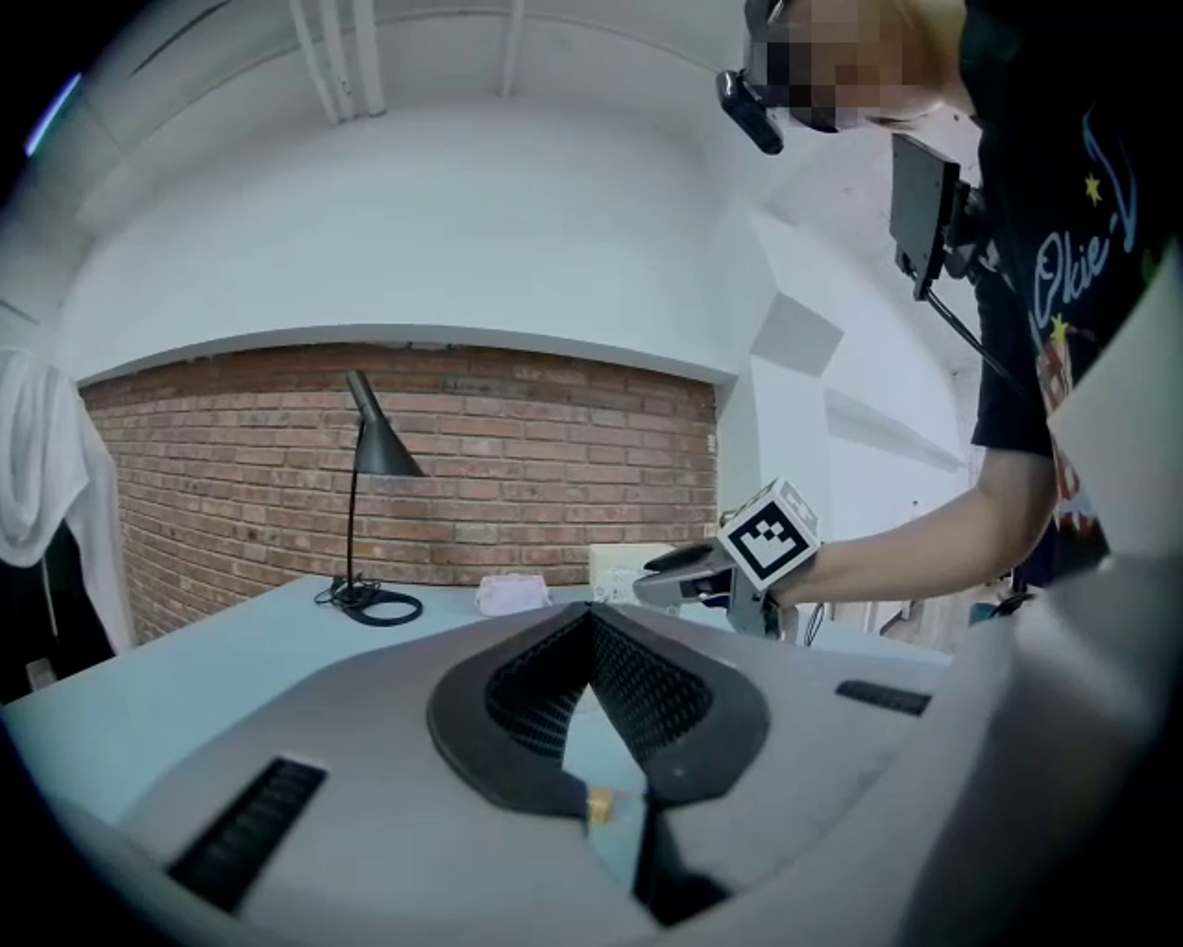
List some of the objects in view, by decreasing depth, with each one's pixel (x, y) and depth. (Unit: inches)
white box: [614, 568], 22.6 in
black desk lamp: [378, 450], 18.0 in
white box: [777, 531], 8.0 in

